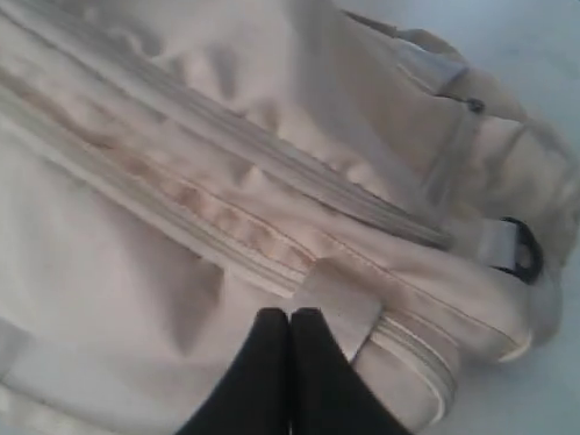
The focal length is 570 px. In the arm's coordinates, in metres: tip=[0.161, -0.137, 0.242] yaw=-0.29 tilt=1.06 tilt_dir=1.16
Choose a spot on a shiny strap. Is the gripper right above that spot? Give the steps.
Shiny strap: at (348, 305)
Going straight down, the gripper lands: below the picture
Gap right in the picture ~ 0.050 m
Gap up in the picture ~ 0.071 m
Picture right, in the arm's axes = (cos(yaw), sin(yaw)) = (cos(-0.29), sin(-0.29)) = (0.958, -0.286)
Picture up, in the arm's axes = (-sin(yaw), cos(yaw)) = (0.286, 0.958)
Move = gap right * picture right + gap up * picture up = 0.050 * (0.958, -0.286) + 0.071 * (0.286, 0.958) = (0.068, 0.054) m
Goal = tip + move = (0.161, -0.137) + (0.068, 0.054) = (0.229, -0.083) m
Distance to move = sqrt(0.068**2 + 0.054**2) = 0.087 m
Lined up (within 0.02 m)? 0.087 >= 0.02, so no
